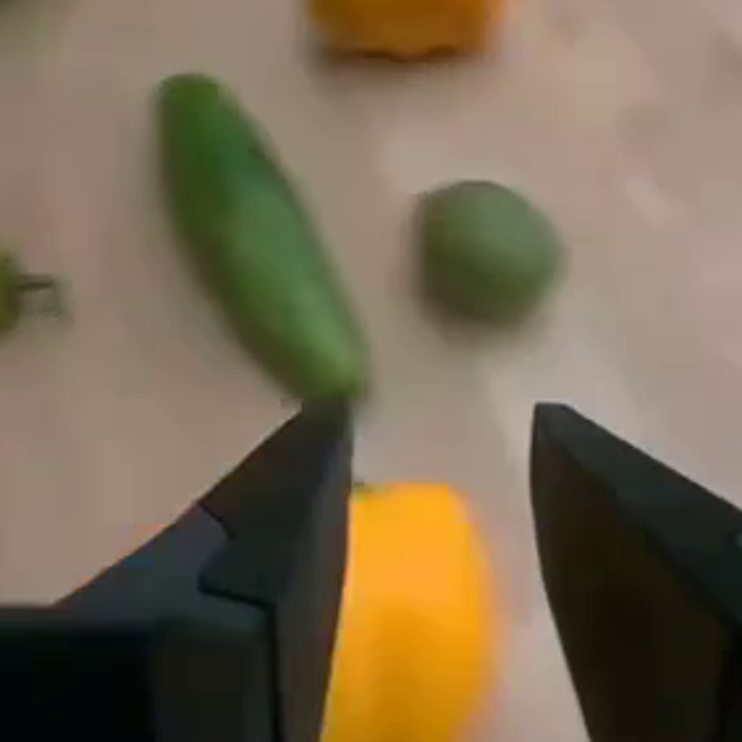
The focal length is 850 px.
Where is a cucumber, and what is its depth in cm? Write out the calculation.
Location: (245, 229)
Endpoints: (198, 271), (304, 214)
Apparent size = √((304 - 198)² + (271 - 214)²) = 120 px
Actual size ≈ 4.7 cm
Depth = focal length · actual size / apparent size = 850 · 4.7 / 120 = 33.3 cm
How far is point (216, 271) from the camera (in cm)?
32.1
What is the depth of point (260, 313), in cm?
30.7
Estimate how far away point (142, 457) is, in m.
0.311
